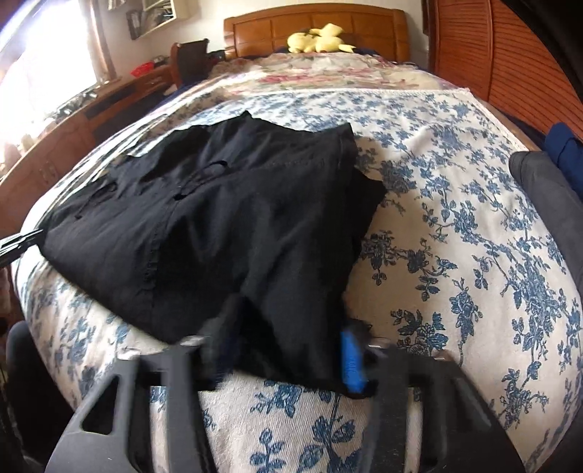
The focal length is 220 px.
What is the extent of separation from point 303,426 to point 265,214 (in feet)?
0.407

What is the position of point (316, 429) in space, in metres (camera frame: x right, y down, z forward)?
(0.016, 0.096, 0.083)

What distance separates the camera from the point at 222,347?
0.075 m

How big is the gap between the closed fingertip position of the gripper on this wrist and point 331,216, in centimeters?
5.8

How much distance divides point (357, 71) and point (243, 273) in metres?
1.156

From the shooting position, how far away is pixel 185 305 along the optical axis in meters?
0.126

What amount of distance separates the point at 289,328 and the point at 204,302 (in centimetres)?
5.7

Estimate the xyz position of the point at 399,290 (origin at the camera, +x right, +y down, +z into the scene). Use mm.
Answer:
(79, 34, 138)

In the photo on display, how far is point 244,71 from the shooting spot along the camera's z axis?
3.584ft

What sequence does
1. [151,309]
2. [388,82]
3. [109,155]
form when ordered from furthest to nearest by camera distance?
1. [388,82]
2. [109,155]
3. [151,309]

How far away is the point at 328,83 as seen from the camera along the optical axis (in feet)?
2.021

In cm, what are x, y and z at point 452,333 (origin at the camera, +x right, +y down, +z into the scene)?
(10.6, 5.9, 10.5)

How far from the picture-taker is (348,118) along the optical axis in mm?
365

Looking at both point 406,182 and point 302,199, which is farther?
point 406,182

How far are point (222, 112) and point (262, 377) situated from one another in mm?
593

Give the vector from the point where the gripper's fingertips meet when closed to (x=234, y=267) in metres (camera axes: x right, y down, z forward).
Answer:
(-0.033, -0.021, 0.005)

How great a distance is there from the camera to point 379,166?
0.251 metres

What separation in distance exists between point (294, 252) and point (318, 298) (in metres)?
0.028

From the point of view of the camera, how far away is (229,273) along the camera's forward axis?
0.133 metres

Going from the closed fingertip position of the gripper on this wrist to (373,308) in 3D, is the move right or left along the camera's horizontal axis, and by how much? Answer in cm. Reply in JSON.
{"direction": "right", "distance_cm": 5.5}

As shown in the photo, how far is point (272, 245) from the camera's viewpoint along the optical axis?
0.126m

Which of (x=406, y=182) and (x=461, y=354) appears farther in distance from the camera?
(x=406, y=182)

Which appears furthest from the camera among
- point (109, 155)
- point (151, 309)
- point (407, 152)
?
point (109, 155)

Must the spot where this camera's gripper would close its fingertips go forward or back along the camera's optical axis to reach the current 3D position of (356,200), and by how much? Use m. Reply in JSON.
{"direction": "forward", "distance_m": 0.054}

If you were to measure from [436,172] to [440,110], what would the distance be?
12.45 inches

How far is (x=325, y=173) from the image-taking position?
15.5cm

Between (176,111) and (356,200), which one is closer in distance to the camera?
(356,200)
